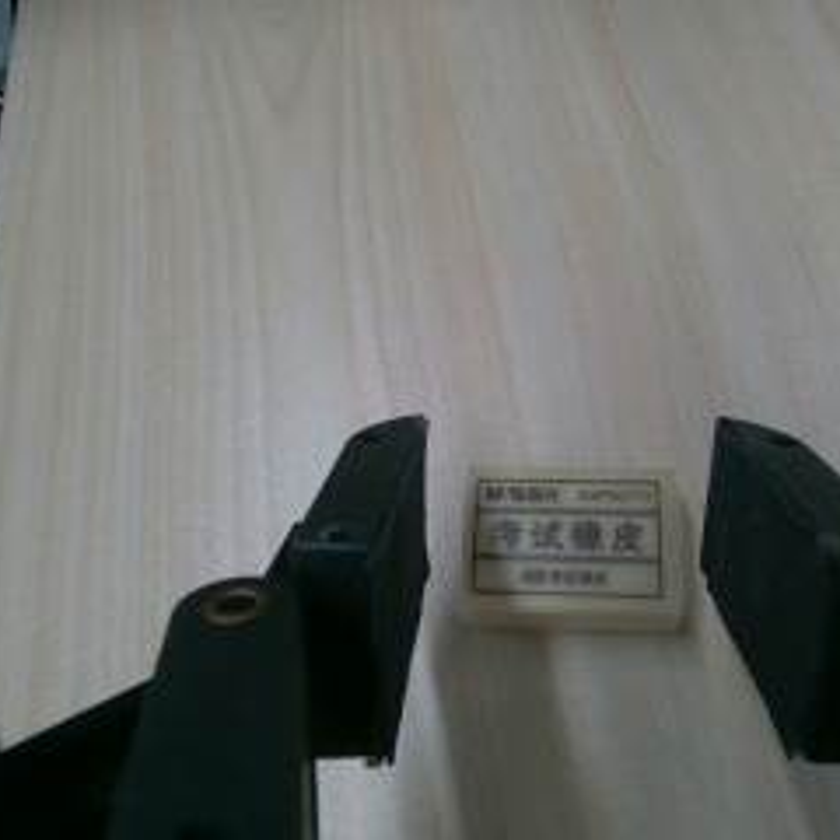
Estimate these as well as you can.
[request] How far should the jaws open to grab the labelled eraser at (572, 558)?
[reply] The labelled eraser at (572, 558): about 3.1 cm.
